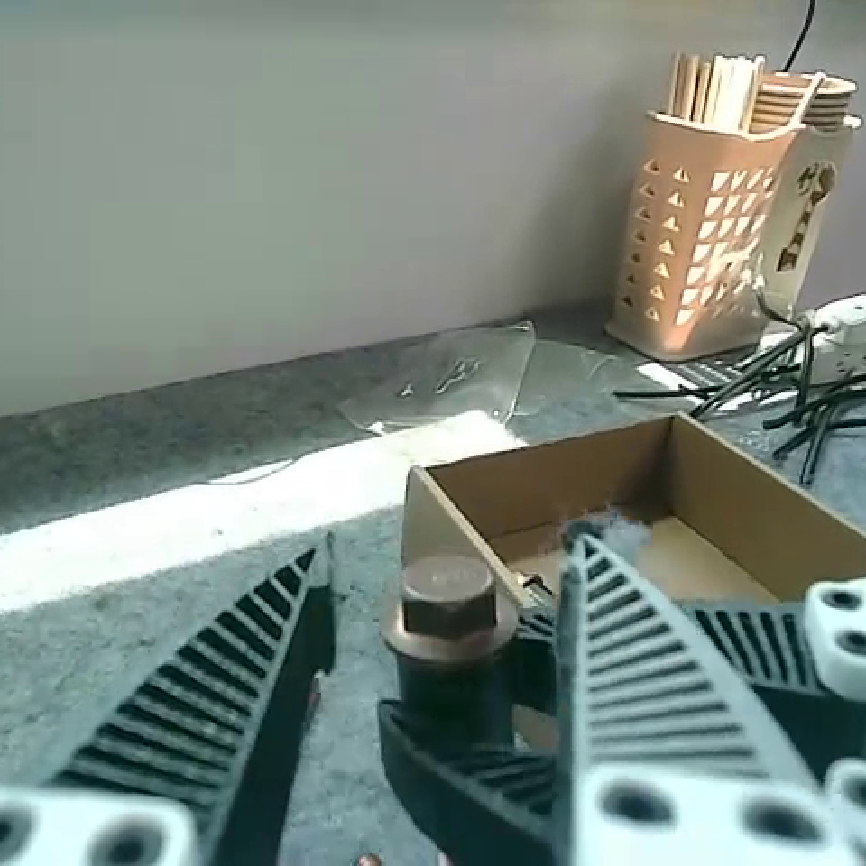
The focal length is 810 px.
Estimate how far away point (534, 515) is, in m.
0.39
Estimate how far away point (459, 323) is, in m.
0.62
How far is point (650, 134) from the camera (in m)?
0.55
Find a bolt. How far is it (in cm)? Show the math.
Position in the image: (448, 590)
Edges: (401, 601), (494, 595)
Span in the image = √((494 - 401)² + (601 - 595)²) = 93 px
Real span ≈ 1.5 cm
Depth = focal length · real span / span in the image = 810 · 1.5 / 93 = 13.1 cm
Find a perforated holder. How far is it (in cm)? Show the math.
Position in the image: (706, 181)
Edges: (680, 359), (720, 132)
Span in the image = √((720 - 680)² + (359 - 132)²) = 230 px
Real span ≈ 15.4 cm
Depth = focal length · real span / span in the image = 810 · 15.4 / 230 = 54.2 cm
